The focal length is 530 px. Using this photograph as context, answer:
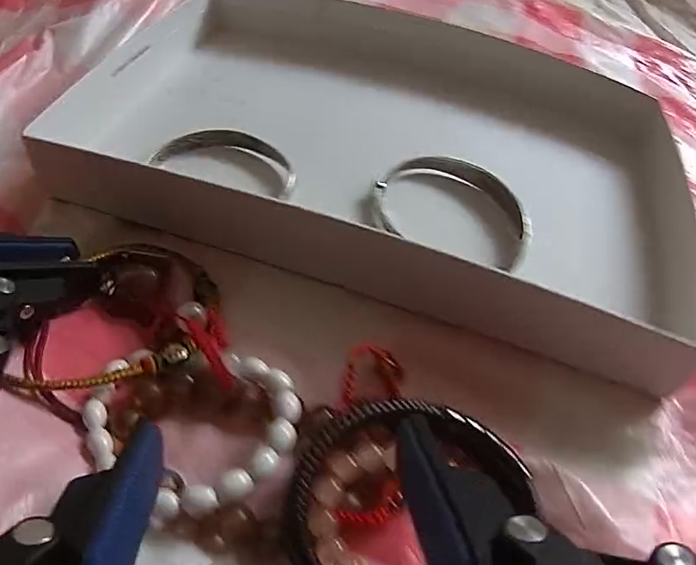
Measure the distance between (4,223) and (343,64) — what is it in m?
0.207

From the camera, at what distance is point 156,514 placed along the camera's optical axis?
123 mm

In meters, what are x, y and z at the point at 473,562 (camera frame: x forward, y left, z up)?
(0.073, -0.021, -0.043)

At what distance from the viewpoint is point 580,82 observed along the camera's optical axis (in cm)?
27.3

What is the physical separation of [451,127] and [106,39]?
0.719ft

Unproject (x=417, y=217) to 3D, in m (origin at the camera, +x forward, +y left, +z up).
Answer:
(0.222, -0.029, 0.027)

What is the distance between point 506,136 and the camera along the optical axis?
0.884ft

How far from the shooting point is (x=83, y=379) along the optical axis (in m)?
0.150

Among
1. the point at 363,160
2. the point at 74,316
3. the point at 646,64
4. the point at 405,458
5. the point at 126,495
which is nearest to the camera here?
the point at 126,495

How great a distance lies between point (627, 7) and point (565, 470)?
23.39 inches

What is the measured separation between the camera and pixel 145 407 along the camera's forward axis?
15.0cm

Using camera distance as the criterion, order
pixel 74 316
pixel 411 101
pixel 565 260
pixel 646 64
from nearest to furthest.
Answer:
1. pixel 74 316
2. pixel 565 260
3. pixel 411 101
4. pixel 646 64

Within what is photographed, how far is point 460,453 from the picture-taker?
0.154 metres

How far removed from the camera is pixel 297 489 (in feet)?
0.431

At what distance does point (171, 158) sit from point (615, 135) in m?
0.251

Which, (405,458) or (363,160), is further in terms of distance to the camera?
(363,160)

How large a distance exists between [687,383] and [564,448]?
2.32 inches

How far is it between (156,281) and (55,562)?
0.416 feet

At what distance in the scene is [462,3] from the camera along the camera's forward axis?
0.410 meters

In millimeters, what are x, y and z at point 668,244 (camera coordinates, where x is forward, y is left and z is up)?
(220, -155, 19)

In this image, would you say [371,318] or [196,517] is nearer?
[196,517]

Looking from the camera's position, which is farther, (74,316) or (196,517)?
(74,316)

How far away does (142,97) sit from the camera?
0.262m
